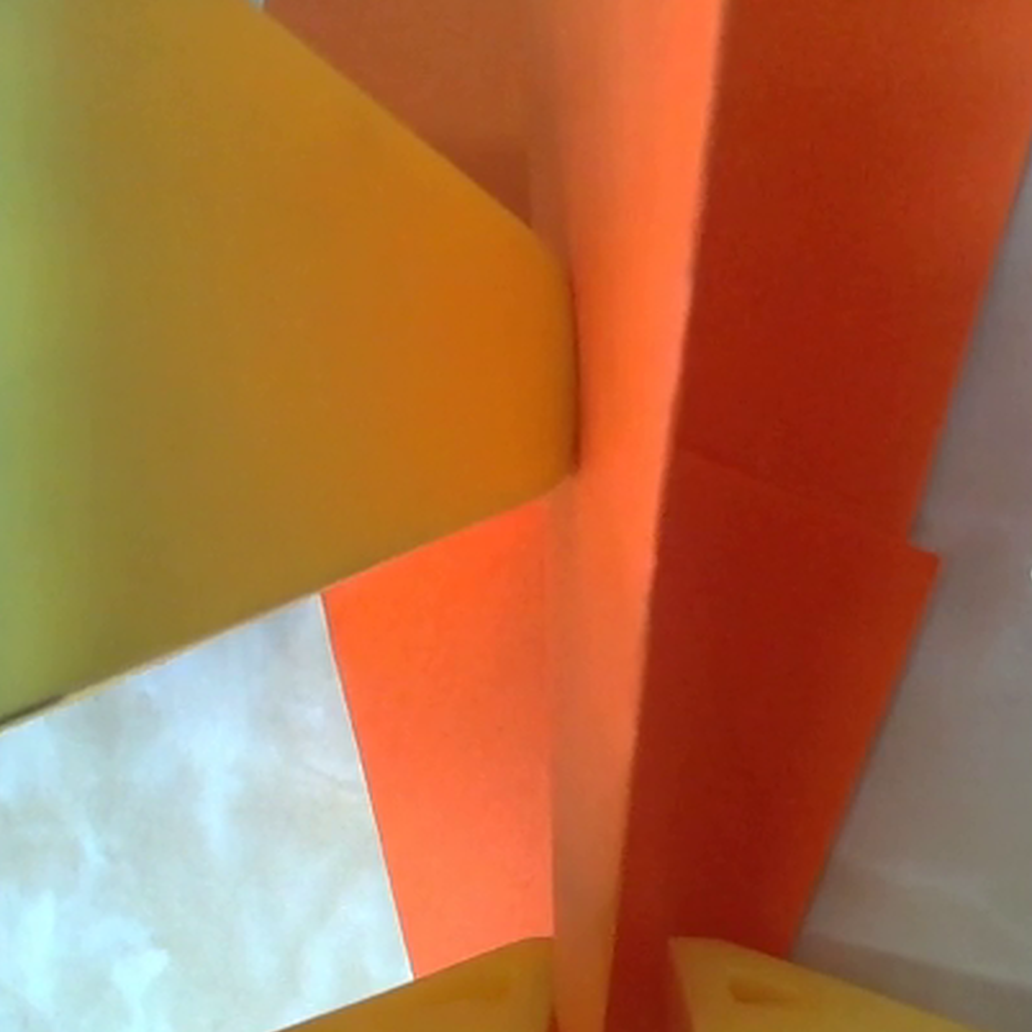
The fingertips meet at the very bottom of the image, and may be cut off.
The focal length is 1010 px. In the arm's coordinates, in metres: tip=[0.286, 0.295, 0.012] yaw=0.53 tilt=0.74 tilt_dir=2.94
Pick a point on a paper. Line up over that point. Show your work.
Paper: at (825, 363)
Going straight down, the gripper lands at: (626, 985)
Gap right in the picture ≈ 0.022 m
Gap up in the picture ≈ 0.055 m
Picture right, in the arm's axes = (cos(yaw), sin(yaw)) = (cos(0.53), sin(0.53)) = (0.863, 0.506)
Picture up, in the arm's axes = (-sin(yaw), cos(yaw)) = (-0.506, 0.863)
Move = gap right × picture right + gap up × picture up = 0.022 × (0.863, 0.506) + 0.055 × (-0.506, 0.863) = (-0.009, 0.059) m
Target = tip + move = (0.286, 0.295) + (-0.009, 0.059) = (0.277, 0.354) m
Length of the move = √((-0.009)² + 0.059²) = 0.060 m
Lined up already (within 0.02 m)? 0.060 ≥ 0.02, so no
